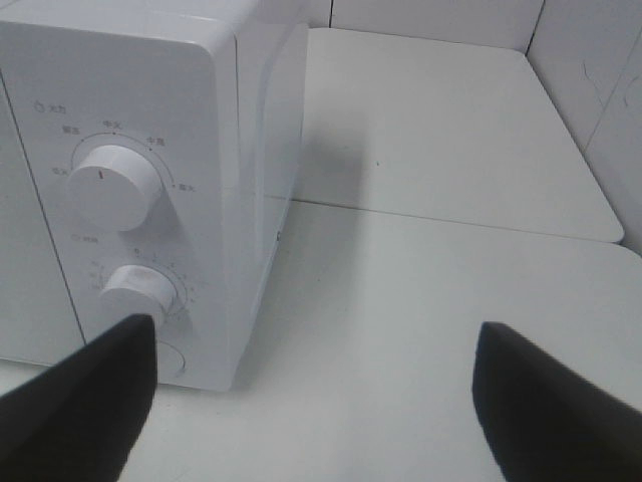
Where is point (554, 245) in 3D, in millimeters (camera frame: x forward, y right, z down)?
(500, 230, 22)

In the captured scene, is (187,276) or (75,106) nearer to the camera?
(75,106)

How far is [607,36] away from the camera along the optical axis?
0.632 metres

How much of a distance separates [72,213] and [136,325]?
0.170 metres

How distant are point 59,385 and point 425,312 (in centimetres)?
36.3

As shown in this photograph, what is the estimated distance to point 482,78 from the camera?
2.674ft

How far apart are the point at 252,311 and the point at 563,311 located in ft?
0.873

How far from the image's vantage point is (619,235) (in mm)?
523

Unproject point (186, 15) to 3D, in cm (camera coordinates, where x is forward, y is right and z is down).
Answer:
(22.1, -5.9, -9.1)

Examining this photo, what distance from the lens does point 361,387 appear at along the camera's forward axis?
1.173ft

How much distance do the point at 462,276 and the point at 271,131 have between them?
0.227 metres

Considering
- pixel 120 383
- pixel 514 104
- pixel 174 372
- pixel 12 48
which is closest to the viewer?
pixel 120 383

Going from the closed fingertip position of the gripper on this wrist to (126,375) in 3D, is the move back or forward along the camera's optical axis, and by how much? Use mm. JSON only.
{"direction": "back", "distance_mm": 22}

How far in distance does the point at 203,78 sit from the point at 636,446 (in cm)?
18.6

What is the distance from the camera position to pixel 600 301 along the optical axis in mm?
444

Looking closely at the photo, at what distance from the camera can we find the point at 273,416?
0.337m

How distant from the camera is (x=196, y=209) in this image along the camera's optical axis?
243 millimetres

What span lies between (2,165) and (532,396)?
0.245 meters

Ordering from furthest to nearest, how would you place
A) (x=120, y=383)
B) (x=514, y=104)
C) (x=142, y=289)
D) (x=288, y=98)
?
(x=514, y=104)
(x=288, y=98)
(x=142, y=289)
(x=120, y=383)

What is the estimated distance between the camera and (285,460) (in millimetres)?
313

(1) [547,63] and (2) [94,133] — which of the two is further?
(1) [547,63]

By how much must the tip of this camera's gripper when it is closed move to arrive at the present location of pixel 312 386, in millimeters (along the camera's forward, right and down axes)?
(235, -7, 84)

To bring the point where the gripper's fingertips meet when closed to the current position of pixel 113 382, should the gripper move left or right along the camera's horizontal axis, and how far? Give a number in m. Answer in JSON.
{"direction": "left", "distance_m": 0.038}

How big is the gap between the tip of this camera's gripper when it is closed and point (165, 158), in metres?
0.141

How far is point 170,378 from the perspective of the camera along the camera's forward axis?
0.328 m

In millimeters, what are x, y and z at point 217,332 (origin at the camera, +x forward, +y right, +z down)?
(298, -62, 65)
